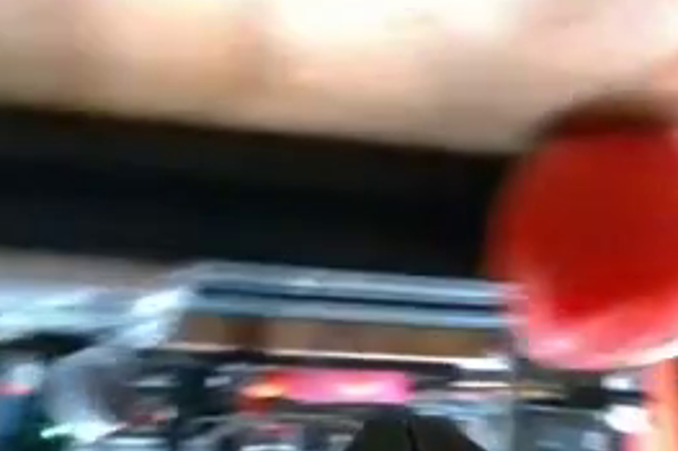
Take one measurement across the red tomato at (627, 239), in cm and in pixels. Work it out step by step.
Physical size ~ 3.4 cm
Edge pixels: (627, 122), (627, 364)
Apparent size = 364 - 122 = 242 px
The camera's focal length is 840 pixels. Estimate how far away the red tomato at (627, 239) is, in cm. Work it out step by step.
Distance = focal length * physical size / apparent size = 840 * 3.4 / 242 = 11.8 cm
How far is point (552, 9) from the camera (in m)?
0.085
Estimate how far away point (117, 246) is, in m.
0.121
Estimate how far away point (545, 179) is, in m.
0.117
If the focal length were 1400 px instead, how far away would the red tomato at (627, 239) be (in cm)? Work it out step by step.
Distance = focal length * physical size / apparent size = 1400 * 3.4 / 242 = 19.7 cm
